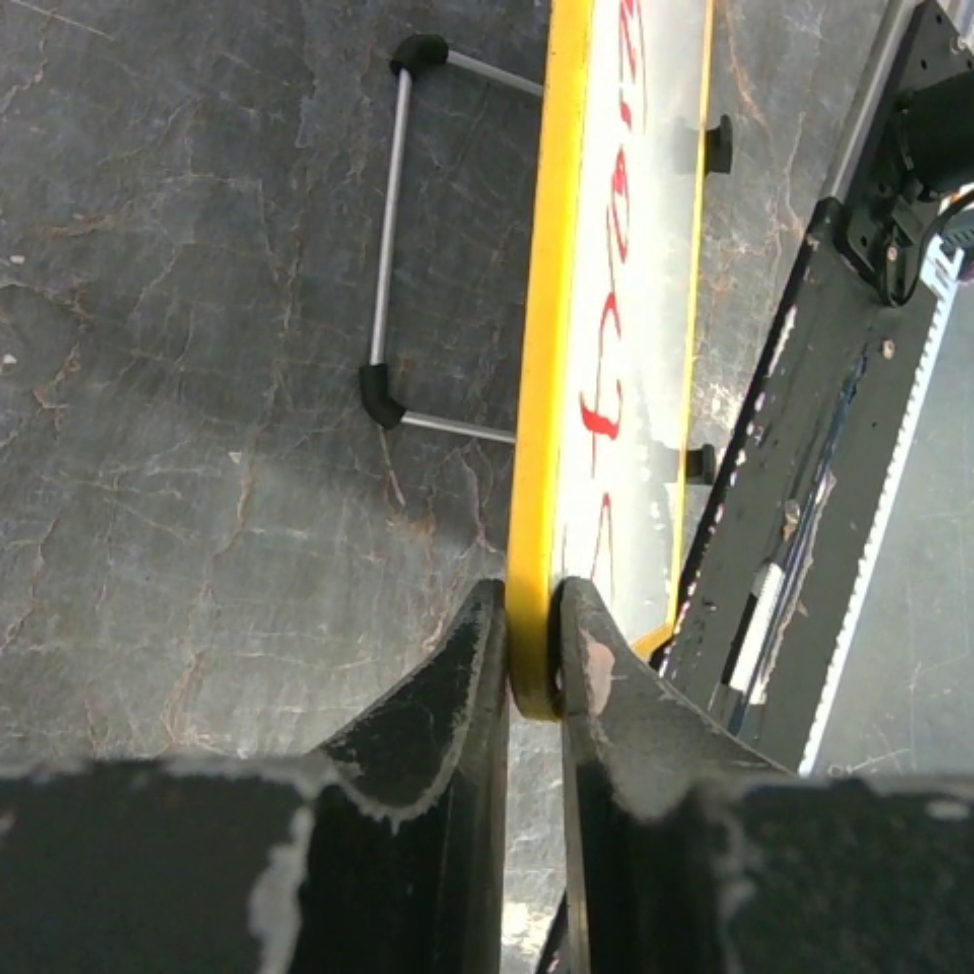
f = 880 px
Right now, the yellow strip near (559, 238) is 5.9 centimetres from the gripper tips.
